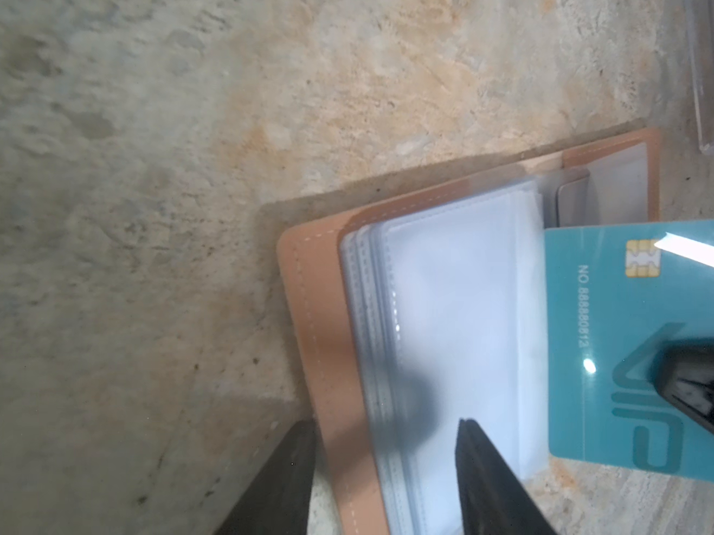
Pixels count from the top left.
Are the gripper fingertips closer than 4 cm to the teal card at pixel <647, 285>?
Nope
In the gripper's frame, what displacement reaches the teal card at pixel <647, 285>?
Right by 7.9 cm / up by 2.4 cm / forward by 2.8 cm
